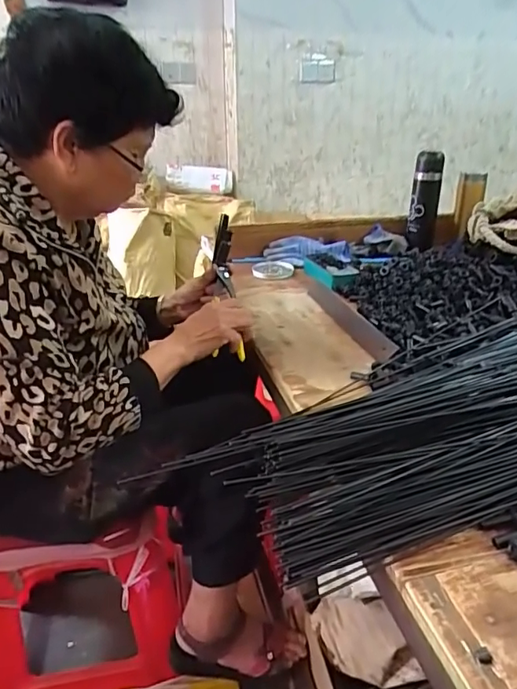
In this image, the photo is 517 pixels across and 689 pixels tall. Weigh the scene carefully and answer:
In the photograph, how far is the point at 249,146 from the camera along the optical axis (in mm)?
2522

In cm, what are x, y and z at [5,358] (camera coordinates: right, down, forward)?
(-29.0, 1.6, 60.5)

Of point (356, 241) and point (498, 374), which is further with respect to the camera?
point (356, 241)

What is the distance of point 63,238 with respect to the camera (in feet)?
2.320

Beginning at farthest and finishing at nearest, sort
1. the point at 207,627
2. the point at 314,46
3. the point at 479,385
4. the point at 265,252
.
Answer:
the point at 314,46, the point at 265,252, the point at 207,627, the point at 479,385

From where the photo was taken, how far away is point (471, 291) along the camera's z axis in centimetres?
91.7

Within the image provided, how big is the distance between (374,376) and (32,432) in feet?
1.436

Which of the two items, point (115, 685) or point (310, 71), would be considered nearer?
point (115, 685)

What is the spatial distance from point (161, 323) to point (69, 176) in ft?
1.071

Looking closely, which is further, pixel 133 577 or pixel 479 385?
pixel 133 577

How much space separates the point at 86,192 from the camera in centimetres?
73.6

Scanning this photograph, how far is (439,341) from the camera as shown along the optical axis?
76.5cm

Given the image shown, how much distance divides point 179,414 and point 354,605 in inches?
18.08

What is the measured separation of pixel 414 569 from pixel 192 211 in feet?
6.496

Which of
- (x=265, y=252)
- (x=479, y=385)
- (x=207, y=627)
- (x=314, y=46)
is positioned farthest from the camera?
(x=314, y=46)

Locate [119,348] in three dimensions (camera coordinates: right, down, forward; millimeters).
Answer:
(-211, 7, 800)

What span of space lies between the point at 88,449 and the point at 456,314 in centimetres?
59.1

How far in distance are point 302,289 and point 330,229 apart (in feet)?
0.781

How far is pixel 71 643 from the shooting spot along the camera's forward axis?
3.749 feet

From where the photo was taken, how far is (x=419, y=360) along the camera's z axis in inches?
28.74

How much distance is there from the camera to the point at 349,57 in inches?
101.69

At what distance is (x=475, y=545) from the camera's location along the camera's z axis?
18.50 inches

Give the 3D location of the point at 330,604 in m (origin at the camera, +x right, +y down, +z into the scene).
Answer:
(0.127, 0.461, 0.932)
